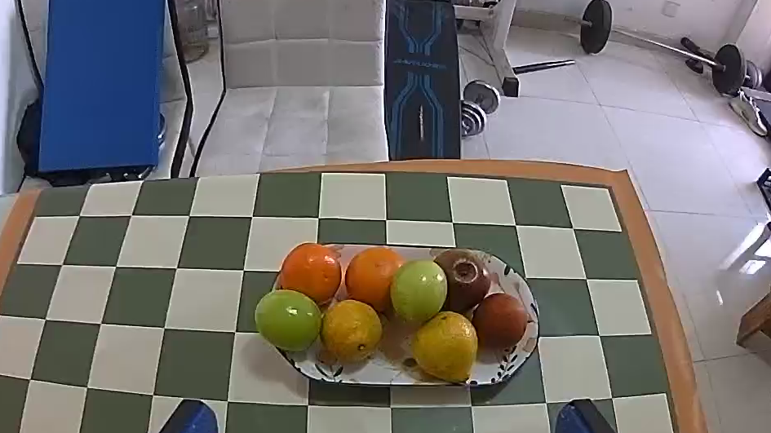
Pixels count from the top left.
Grasp planning: width of the green apple @ 418,289 (cm)? Format: JSON
=> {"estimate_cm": 5.2}
what's the real distance the green apple @ 418,289 to the patterned plate @ 391,366
Use cm. Format: JSON
=> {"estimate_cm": 9.2}
